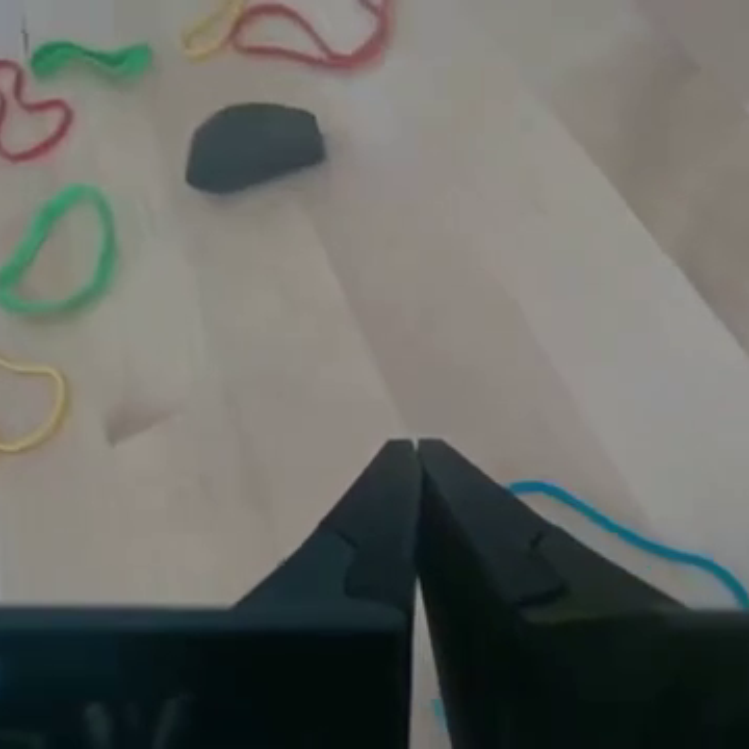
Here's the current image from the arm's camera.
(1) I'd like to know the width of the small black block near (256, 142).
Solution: 0.029 m
